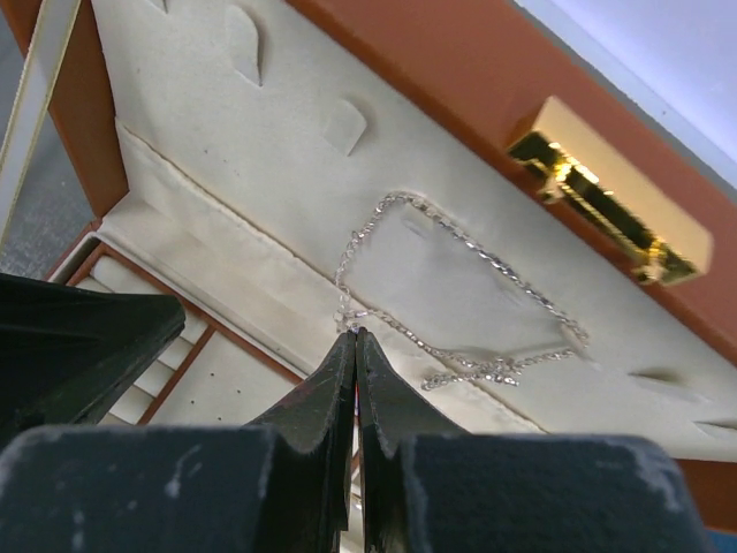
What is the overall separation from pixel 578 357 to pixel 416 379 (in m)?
0.088

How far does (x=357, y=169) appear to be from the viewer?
11.0 centimetres

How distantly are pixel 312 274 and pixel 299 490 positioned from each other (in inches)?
5.23

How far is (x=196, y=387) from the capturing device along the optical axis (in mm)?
202

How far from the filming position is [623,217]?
0.198 ft

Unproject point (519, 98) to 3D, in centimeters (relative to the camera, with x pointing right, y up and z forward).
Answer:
(2.2, 2.6, 6.4)

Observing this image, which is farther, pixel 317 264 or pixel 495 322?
pixel 317 264

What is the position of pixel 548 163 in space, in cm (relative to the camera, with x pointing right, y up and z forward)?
(2.4, 1.6, 6.0)

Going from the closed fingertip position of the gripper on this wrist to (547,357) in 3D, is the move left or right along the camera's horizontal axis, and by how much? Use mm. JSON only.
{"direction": "right", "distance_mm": 56}

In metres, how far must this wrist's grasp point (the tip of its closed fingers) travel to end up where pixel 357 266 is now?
0.025

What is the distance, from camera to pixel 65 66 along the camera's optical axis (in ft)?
0.397

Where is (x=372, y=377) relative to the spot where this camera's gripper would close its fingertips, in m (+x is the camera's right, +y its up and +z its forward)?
(0.005, -0.002, -0.047)

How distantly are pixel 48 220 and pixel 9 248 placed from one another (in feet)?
0.080

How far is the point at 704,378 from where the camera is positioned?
0.102 meters

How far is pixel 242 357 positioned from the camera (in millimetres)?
207

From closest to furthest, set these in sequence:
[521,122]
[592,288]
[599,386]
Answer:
1. [521,122]
2. [592,288]
3. [599,386]

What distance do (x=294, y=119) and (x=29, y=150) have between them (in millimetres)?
83

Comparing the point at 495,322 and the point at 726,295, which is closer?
the point at 726,295

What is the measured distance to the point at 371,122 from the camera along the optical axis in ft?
0.307

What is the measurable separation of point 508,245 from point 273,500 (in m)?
0.083

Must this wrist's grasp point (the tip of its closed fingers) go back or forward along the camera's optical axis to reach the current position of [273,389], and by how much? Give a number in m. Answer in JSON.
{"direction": "forward", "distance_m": 0.060}

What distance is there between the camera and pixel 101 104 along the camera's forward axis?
0.145 metres

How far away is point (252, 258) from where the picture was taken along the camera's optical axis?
7.38 inches

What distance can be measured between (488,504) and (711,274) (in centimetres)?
6.0

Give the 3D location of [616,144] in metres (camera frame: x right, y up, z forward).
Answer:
(0.038, 0.021, 0.068)

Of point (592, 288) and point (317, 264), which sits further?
point (317, 264)

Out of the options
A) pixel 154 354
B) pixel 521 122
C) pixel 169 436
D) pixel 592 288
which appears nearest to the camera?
pixel 169 436
